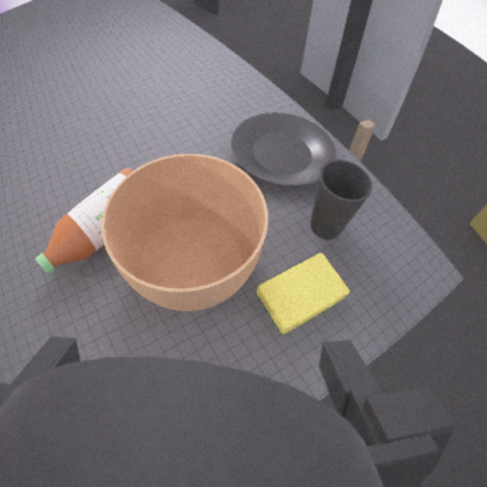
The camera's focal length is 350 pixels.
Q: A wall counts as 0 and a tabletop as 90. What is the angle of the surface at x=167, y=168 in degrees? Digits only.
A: 2
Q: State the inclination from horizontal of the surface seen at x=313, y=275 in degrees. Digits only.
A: 0
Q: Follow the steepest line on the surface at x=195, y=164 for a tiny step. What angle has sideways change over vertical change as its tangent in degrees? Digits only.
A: 1
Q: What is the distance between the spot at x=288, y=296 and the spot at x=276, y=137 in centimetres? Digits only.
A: 32.5
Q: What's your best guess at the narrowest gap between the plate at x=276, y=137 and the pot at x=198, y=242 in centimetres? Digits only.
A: 8.5
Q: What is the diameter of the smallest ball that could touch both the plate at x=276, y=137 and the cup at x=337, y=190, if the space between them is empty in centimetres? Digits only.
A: 4.2
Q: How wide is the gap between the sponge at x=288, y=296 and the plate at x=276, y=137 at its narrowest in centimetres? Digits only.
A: 12.6
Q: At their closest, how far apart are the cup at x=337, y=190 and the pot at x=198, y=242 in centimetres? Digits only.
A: 8.3
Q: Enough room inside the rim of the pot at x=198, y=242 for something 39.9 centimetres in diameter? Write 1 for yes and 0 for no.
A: 0
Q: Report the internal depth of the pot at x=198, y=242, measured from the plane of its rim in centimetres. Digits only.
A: 11.2
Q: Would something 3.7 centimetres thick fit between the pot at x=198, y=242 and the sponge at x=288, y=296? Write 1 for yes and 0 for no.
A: 0
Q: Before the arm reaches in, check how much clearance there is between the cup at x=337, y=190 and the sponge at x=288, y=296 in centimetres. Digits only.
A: 3.9
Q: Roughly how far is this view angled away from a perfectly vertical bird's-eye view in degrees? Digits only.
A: 31
